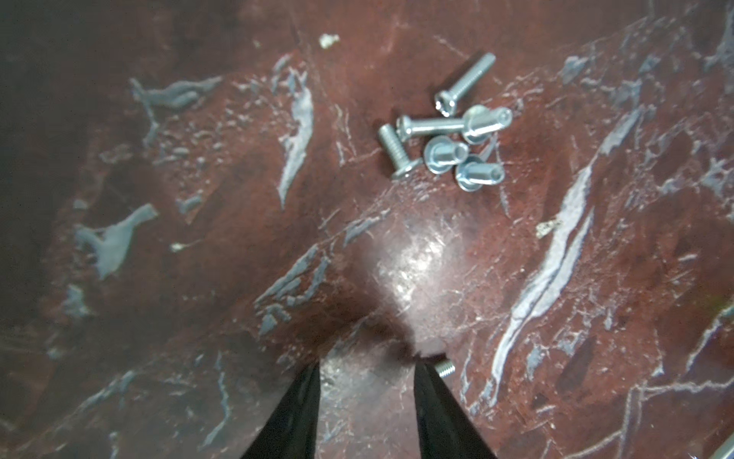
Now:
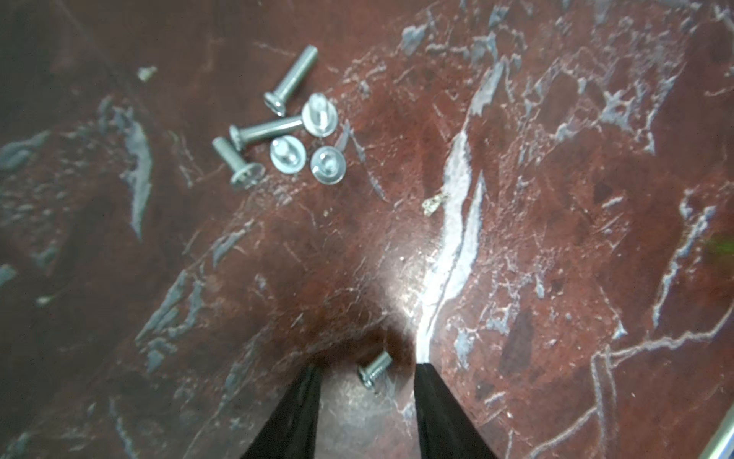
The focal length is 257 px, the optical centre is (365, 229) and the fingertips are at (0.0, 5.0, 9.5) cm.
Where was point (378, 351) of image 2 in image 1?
[463, 352]
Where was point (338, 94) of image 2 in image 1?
[495, 106]
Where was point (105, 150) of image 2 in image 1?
[271, 110]
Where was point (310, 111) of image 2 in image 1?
[483, 118]
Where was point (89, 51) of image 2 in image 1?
[280, 4]
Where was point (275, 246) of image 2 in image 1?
[401, 238]
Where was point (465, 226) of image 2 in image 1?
[566, 254]
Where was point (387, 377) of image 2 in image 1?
[465, 376]
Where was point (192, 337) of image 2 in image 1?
[307, 309]
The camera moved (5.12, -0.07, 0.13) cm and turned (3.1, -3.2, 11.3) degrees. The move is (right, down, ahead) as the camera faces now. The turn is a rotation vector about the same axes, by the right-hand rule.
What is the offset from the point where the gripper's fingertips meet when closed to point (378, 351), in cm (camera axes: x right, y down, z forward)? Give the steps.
Match in image 1: (463, 352)
Lens distortion: small
Without the rotation = (463, 352) rotated by (-3.1, 3.2, -11.3) degrees = (508, 349)
Parallax in x = 508 - 378 = 130 px
Pixels from centre = 508 - 365 = 143 px
Depth = (focal length * move right - pixels from centre * move ahead) / parallax = (257 * 5.12 - 143 * 0.13) / 130 = (1315.84 - 18.59) / 130 = 1297.25 / 130 = 10.0 cm
Right of the camera ≈ 0.5 cm
Down from the camera ≈ 4.5 cm
Offset = (right, down, depth) - fingertips = (0.5, 4.5, 10.0) - (0.0, 5.0, 9.5) = (0.5, -0.5, 0.5) cm
Is that point where the fingertips would close? maybe
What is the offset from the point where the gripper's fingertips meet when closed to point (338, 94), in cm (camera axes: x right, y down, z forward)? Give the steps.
Match in image 1: (495, 106)
Lens distortion: small
Without the rotation = (495, 106) rotated by (-3.1, 3.2, -11.3) degrees = (484, 95)
Parallax in x = 484 - 338 = 146 px
Pixels from centre = 484 - 365 = 119 px
Depth = (focal length * move right - pixels from centre * move ahead) / parallax = (257 * 5.12 - 119 * 0.13) / 146 = (1315.84 - 15.47) / 146 = 1300.37 / 146 = 8.9 cm
Right of the camera ≈ -1.0 cm
Down from the camera ≈ -4.4 cm
Offset = (right, down, depth) - fingertips = (-1.0, -4.4, 8.9) - (0.0, 5.0, 9.5) = (-1.0, -9.4, -0.6) cm
Is that point where the fingertips would close? no
